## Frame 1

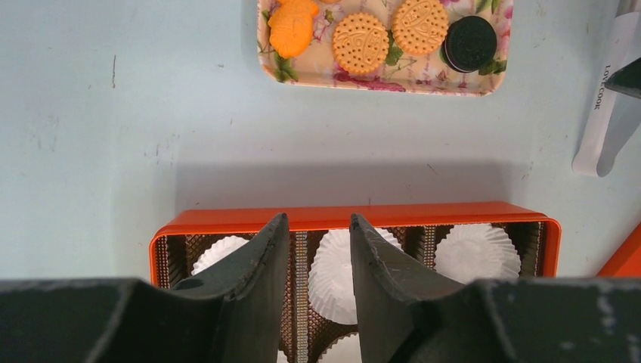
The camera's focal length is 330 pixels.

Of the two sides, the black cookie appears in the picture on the right.
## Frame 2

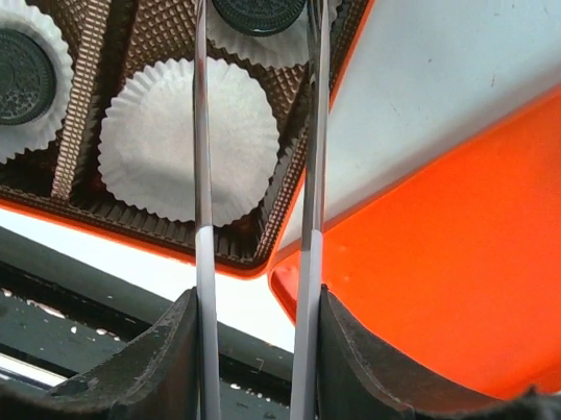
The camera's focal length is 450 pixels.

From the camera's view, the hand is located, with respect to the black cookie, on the right.
